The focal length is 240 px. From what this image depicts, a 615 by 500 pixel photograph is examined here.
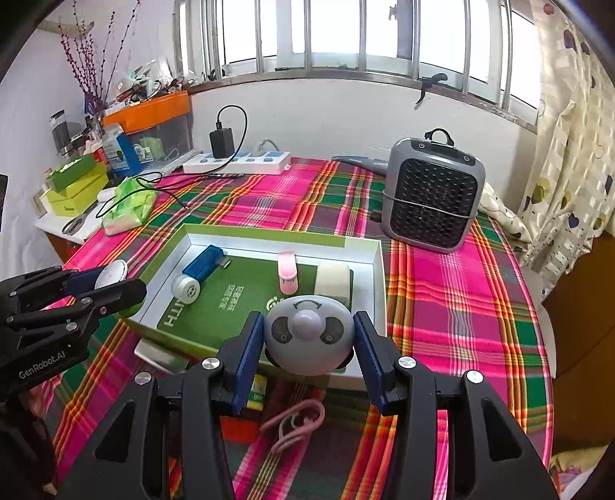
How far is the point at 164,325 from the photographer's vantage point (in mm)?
201

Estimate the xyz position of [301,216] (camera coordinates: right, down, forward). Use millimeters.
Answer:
(-7, -60, 333)

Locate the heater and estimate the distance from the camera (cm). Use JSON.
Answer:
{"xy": [432, 192], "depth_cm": 22.6}

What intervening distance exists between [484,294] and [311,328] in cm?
24.1

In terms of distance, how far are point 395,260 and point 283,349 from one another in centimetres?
20.2

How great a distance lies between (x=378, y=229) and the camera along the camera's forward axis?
0.999 feet

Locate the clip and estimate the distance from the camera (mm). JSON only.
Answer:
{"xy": [287, 273], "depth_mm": 220}

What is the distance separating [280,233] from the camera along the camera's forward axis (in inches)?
10.00

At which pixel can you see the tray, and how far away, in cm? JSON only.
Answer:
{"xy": [379, 269], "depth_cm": 22.2}

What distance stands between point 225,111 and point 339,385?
742 mm

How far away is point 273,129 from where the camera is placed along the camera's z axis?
23.64 inches

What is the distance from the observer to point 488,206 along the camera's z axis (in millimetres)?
340

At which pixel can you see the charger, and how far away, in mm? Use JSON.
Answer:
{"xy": [333, 283], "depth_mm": 218}

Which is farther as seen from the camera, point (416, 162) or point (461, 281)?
point (461, 281)

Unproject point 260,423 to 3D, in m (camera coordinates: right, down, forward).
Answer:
(-0.032, 0.113, 0.132)

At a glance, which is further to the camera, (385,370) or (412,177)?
(412,177)

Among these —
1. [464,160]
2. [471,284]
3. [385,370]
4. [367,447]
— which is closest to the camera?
[385,370]

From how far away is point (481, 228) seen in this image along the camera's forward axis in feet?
1.064

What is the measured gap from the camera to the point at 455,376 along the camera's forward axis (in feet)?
0.229

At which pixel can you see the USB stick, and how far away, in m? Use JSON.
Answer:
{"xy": [204, 264], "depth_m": 0.245}

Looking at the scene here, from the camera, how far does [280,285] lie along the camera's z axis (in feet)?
0.756

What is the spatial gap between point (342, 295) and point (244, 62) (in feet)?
2.453
